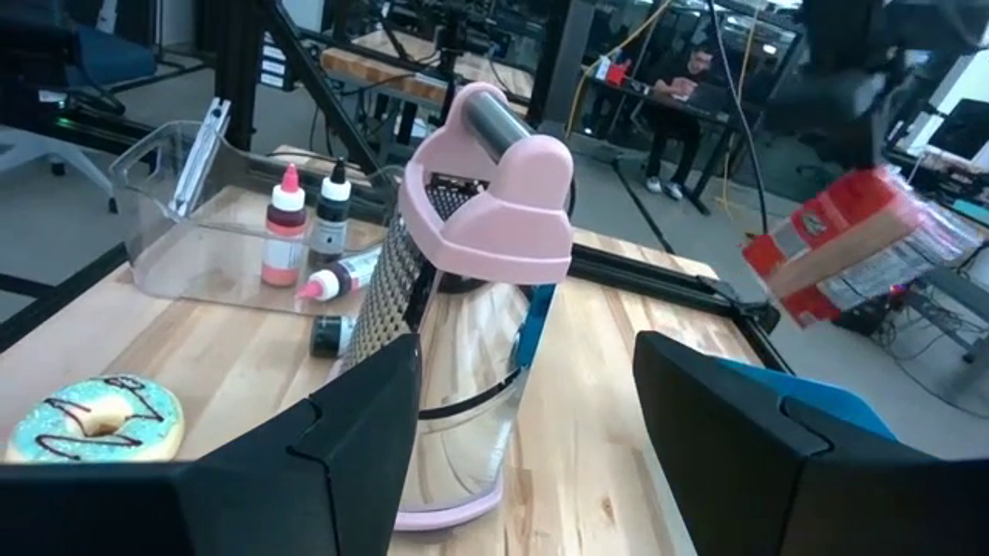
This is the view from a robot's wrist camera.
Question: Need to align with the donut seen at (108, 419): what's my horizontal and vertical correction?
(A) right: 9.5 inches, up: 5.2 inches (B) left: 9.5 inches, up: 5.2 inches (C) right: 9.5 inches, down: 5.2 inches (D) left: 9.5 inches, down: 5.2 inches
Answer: D

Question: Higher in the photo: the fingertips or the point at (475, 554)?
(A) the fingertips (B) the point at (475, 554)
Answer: A

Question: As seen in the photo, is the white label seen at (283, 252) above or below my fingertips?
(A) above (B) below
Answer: A

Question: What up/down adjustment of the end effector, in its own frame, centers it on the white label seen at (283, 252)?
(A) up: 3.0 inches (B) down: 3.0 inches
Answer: B

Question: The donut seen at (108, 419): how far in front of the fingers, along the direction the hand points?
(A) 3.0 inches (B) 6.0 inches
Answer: B

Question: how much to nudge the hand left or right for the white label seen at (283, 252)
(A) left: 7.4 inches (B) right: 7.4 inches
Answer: A

